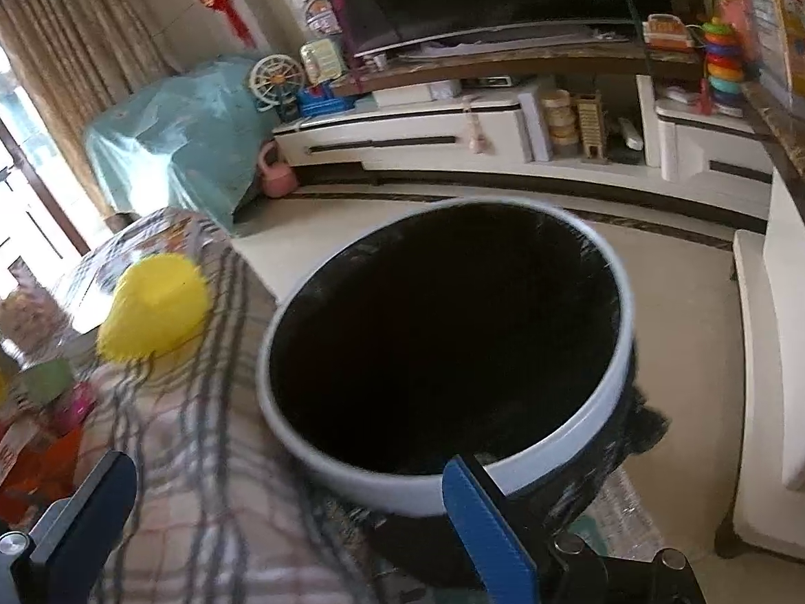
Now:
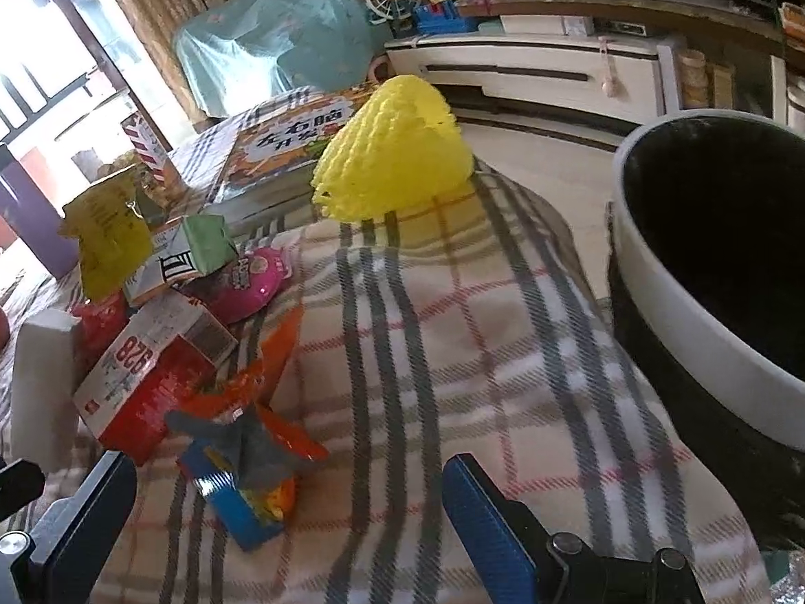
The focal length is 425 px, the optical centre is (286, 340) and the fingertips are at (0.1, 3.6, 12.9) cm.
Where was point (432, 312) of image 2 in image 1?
[147, 426]
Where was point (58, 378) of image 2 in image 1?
out of view
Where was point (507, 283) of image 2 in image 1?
[177, 407]
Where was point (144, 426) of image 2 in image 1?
[17, 502]
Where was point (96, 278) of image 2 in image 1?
out of view
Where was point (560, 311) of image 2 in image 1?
[194, 424]
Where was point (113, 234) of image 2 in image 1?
out of view
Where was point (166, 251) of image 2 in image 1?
[17, 391]
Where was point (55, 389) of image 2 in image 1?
out of view
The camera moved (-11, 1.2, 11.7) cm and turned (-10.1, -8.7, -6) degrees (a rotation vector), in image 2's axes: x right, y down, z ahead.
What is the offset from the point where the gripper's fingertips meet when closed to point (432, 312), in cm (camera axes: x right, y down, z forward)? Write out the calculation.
In image 1: (147, 426)
Lens distortion: too large to triangulate
Depth ≈ 16.1 cm
Right of the camera ≈ 5.8 cm
Down from the camera ≈ -1.1 cm
Offset = (right, down, depth) − fingertips = (5.8, -1.1, 16.1) − (0.1, 3.6, 12.9) = (5.7, -4.7, 3.2) cm
Between the fingers? no
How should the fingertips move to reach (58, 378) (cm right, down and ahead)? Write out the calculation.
In image 1: out of view, so can't triangulate
Depth ≈ 18.8 cm
Right of the camera ≈ -11.3 cm
Down from the camera ≈ 1.9 cm
Offset = (right, down, depth) − fingertips = (-11.3, 1.9, 18.8) − (0.1, 3.6, 12.9) = (-11.4, -1.7, 5.9) cm
Between the fingers? no
